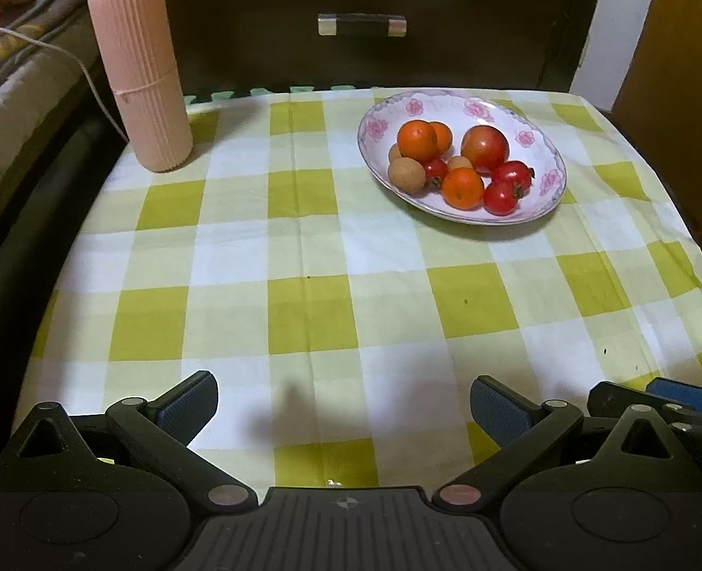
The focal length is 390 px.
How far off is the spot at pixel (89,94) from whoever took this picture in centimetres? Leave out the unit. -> 31.5
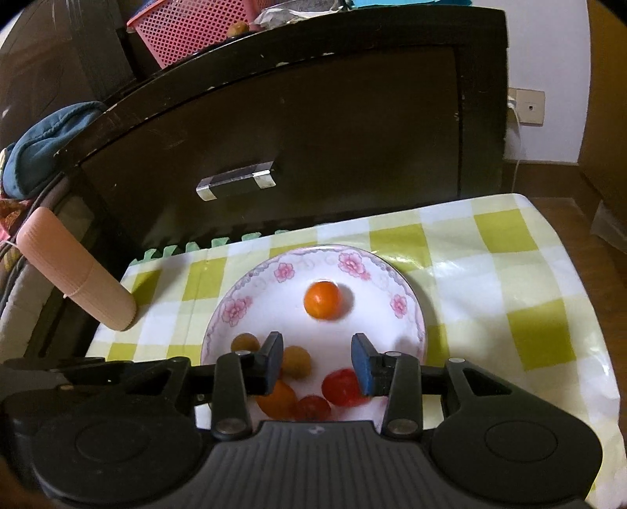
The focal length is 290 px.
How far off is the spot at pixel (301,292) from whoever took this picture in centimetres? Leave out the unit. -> 27.0
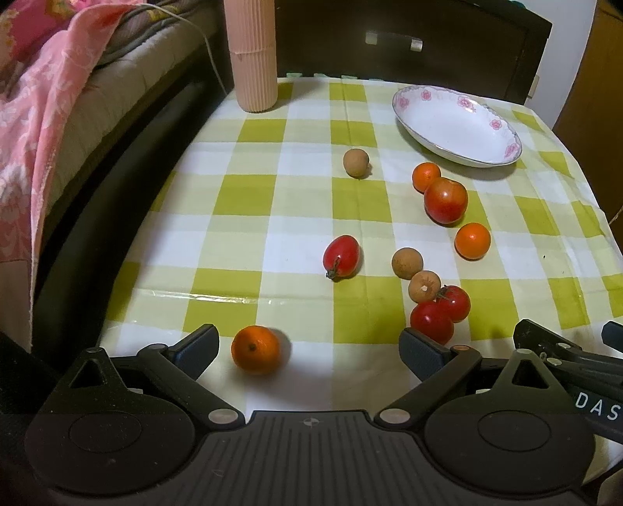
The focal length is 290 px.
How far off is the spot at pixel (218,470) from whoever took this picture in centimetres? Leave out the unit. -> 4.2
